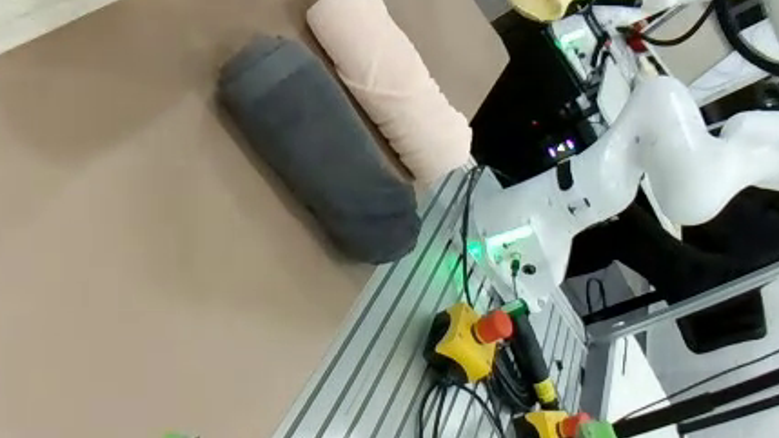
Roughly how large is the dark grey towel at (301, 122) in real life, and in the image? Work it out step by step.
Physical size ≈ 20.6 cm
Edges: (241, 50), (409, 250)
Size in pixels = √((409 − 241)² + (250 − 50)²) = 261 px
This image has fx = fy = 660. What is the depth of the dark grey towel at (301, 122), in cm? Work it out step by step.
Distance = focal length × physical size / size in pixels = 660 × 20.6 / 261 = 52.1 cm
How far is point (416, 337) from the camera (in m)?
0.836
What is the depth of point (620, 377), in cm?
120.3
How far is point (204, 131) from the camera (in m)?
0.480
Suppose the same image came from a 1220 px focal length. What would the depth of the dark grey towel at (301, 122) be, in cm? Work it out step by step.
Distance = focal length × physical size / size in pixels = 1220 × 20.6 / 261 = 96.3 cm
